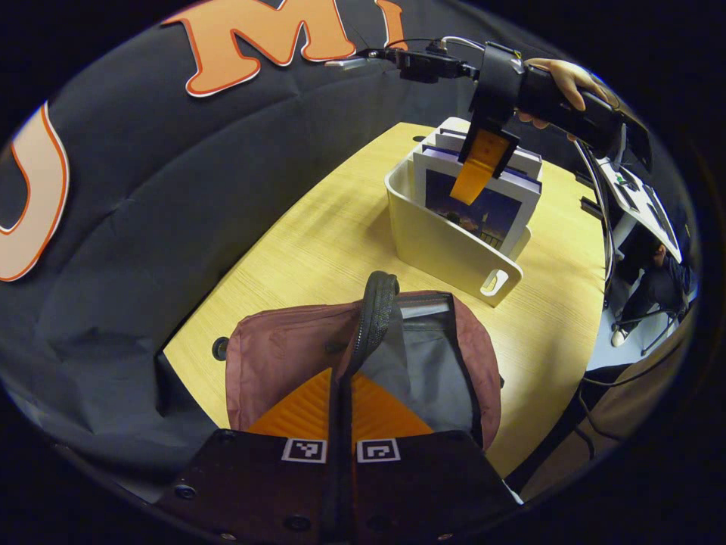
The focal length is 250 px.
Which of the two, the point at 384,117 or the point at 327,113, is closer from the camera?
the point at 327,113

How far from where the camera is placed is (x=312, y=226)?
1.765ft

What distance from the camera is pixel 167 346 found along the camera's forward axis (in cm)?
40.3

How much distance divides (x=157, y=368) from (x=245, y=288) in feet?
1.008

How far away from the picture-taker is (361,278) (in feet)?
1.498

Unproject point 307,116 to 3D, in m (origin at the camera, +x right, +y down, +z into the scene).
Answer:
(-0.098, -0.352, 0.378)

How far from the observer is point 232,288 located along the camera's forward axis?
0.471 meters

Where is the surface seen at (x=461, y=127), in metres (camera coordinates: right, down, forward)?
(0.236, -0.370, 0.423)

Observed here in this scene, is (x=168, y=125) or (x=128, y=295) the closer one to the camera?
(x=168, y=125)

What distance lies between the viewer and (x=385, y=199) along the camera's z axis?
565mm

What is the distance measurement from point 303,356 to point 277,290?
213 mm

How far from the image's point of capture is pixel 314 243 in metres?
0.513

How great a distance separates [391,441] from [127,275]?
1.314 ft

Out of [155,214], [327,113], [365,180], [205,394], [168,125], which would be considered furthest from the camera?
[365,180]

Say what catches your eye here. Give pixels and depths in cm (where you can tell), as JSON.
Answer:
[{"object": "maroon schoolbag", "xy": [285, 355], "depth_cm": 28.9}, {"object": "seated person", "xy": [659, 280]}, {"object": "white bookshelf", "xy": [448, 253], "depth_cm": 35.5}, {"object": "wooden table", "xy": [319, 242], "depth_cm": 51.3}]

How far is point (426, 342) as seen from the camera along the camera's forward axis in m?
0.346

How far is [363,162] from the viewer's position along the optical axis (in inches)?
25.91

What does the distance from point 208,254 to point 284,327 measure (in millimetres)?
238
